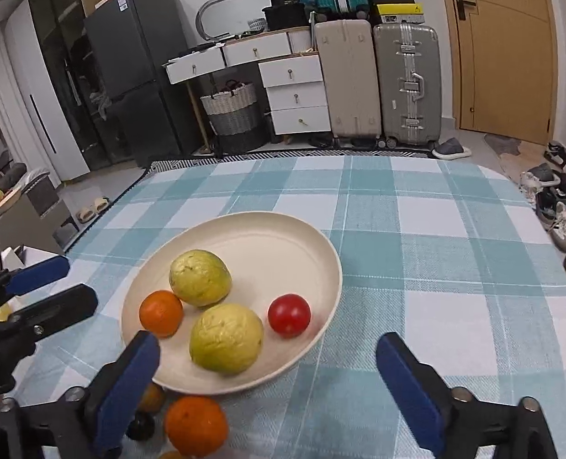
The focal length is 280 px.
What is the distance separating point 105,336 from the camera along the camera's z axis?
0.227 meters

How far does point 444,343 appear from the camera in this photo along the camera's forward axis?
0.550ft

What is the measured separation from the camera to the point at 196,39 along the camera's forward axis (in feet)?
5.713

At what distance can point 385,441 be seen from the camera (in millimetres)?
124

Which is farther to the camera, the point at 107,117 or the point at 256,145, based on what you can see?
the point at 107,117

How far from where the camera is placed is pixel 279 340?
0.195m

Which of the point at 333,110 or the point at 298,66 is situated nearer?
the point at 298,66

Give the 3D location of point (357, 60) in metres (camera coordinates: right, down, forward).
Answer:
(0.405, -0.915, 1.273)

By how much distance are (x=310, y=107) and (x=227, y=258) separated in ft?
4.857

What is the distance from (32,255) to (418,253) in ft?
3.211

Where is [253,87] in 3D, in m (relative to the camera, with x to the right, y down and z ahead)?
(-0.177, -0.932, 1.657)

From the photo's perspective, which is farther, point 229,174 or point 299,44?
point 299,44

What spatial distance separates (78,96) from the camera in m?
1.844

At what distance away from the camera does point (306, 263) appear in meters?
0.249

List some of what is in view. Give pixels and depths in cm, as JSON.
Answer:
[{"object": "fridge", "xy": [127, 72], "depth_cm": 157.0}, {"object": "cream plate", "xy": [292, 237], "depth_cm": 27.5}, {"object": "red tomato", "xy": [289, 315], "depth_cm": 18.2}]

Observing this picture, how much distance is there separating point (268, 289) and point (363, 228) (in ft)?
0.398

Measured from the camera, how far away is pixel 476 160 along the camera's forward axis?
131.2cm

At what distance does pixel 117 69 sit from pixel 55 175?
1.885 meters
